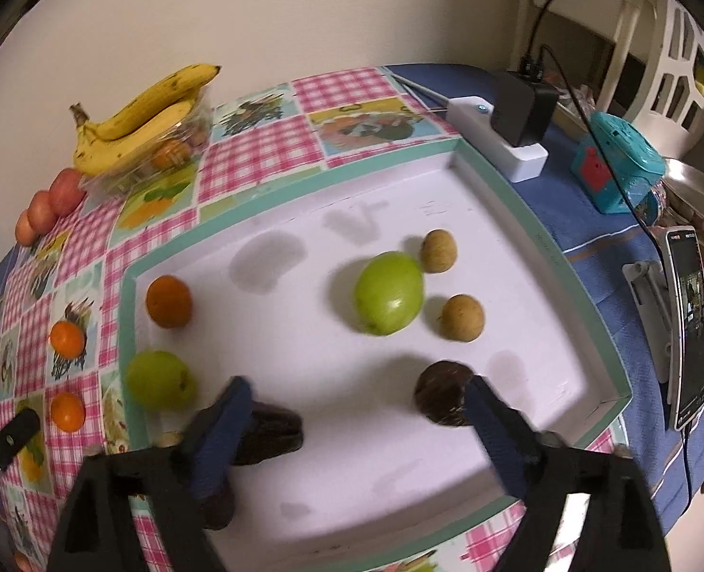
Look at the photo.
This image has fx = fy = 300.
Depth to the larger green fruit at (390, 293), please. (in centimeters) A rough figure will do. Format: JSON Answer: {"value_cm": 15}
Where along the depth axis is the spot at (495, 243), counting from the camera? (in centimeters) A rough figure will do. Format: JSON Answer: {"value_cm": 20}
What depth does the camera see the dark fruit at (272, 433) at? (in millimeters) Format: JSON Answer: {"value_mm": 130}
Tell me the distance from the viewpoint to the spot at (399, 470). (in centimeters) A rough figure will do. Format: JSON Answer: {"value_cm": 14}
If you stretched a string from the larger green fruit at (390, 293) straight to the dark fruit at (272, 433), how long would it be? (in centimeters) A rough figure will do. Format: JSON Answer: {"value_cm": 9}
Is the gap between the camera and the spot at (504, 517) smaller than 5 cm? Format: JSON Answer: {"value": false}
